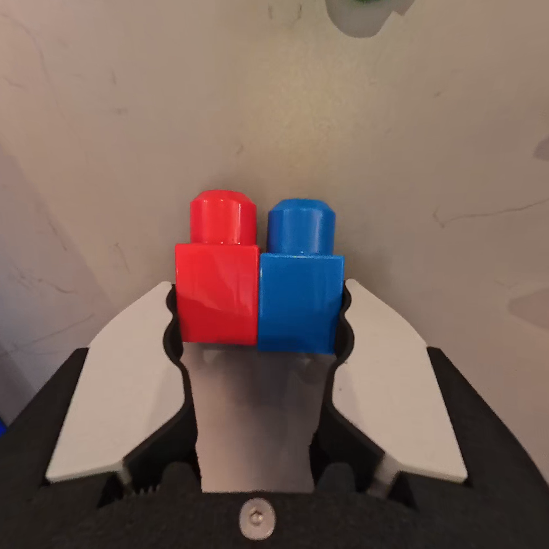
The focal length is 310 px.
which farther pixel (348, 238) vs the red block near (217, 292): pixel (348, 238)
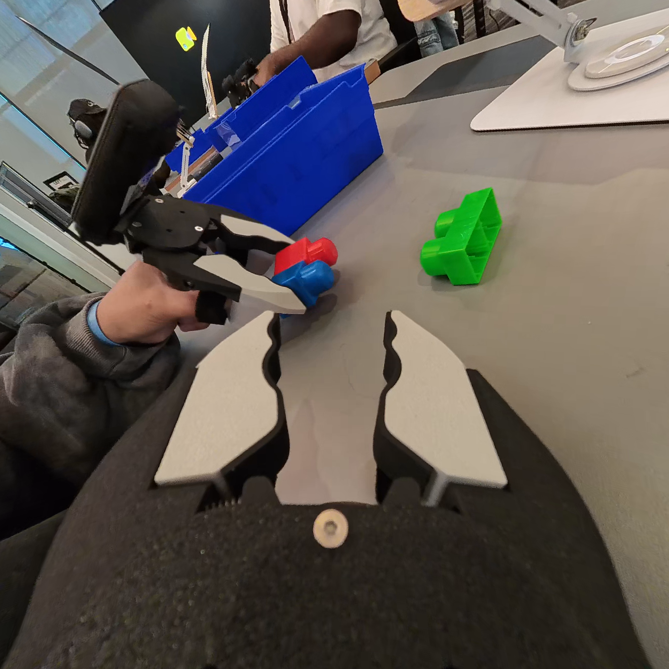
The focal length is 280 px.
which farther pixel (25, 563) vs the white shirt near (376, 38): the white shirt near (376, 38)
